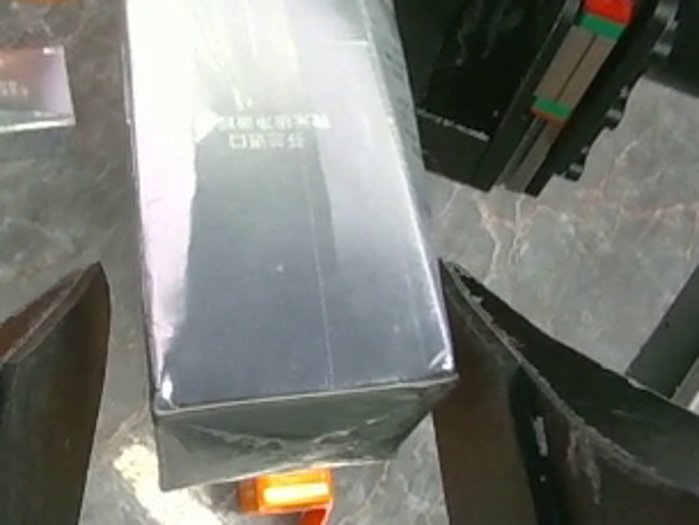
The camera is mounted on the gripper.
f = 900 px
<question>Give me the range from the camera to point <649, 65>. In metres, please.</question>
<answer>Looks like 0.157 metres.</answer>
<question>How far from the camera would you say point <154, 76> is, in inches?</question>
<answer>Looks like 4.9 inches.</answer>
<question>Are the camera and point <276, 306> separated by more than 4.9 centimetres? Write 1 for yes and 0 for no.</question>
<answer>1</answer>
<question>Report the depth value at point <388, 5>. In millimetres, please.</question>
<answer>The depth is 143 millimetres.</answer>
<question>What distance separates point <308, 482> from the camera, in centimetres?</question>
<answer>37.1 centimetres, roughly.</answer>
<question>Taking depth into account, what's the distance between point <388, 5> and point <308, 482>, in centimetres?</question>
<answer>Around 26.3 centimetres, point to point.</answer>
